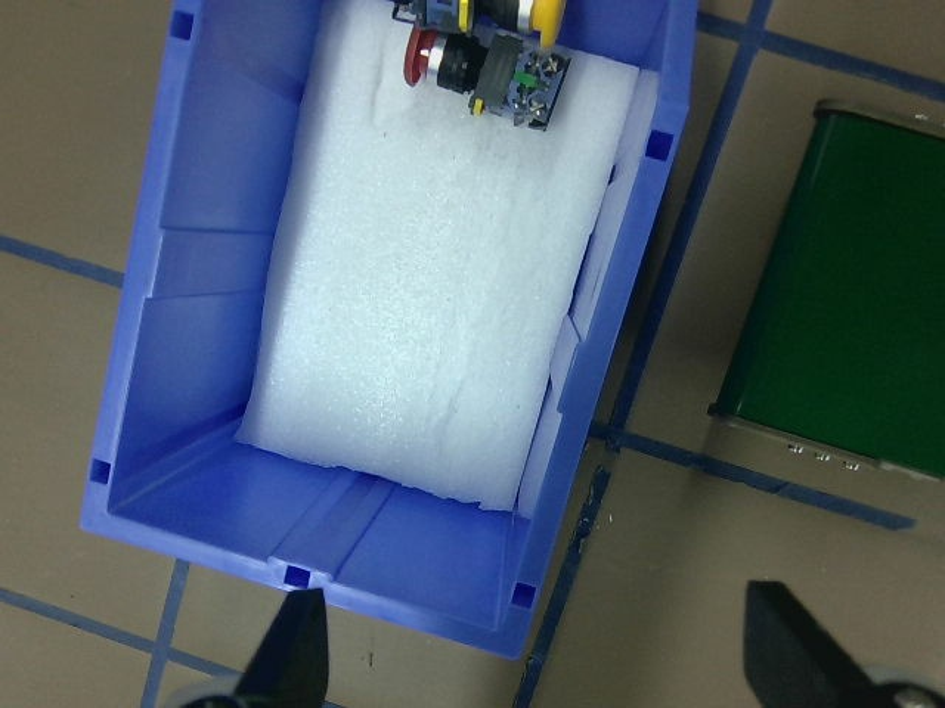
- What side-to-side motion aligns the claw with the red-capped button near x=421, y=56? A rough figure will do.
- left 4 cm
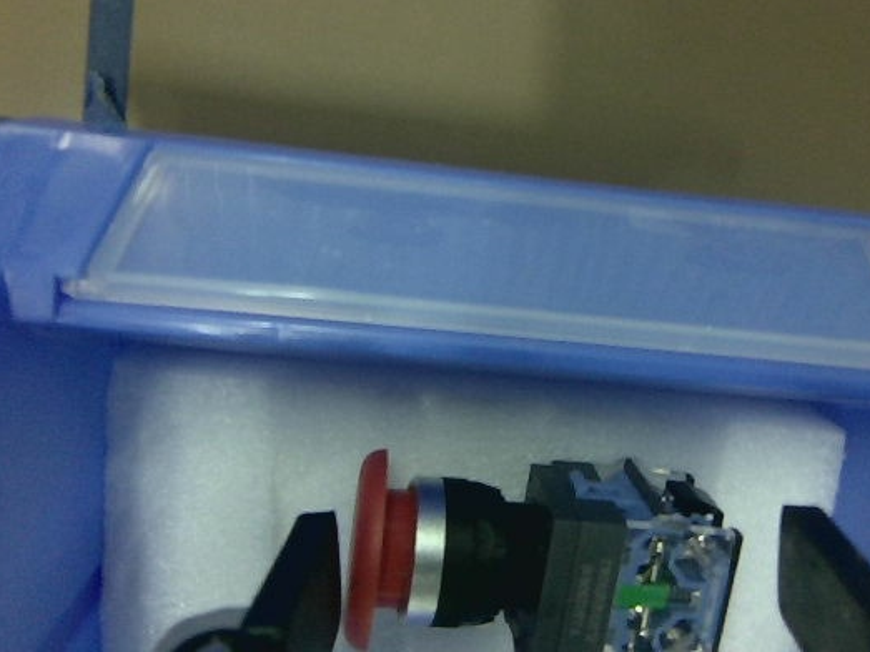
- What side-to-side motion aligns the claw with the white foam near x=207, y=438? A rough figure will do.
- left 8 cm
